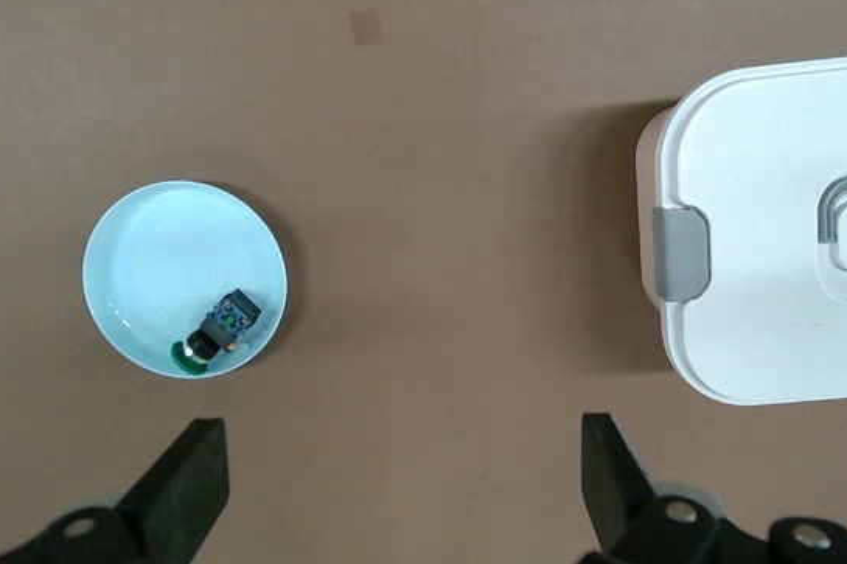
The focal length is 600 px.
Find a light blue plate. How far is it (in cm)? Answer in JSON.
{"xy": [177, 244], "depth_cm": 55.6}
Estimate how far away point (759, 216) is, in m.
0.400
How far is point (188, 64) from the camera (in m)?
0.537
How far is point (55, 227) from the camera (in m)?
0.556
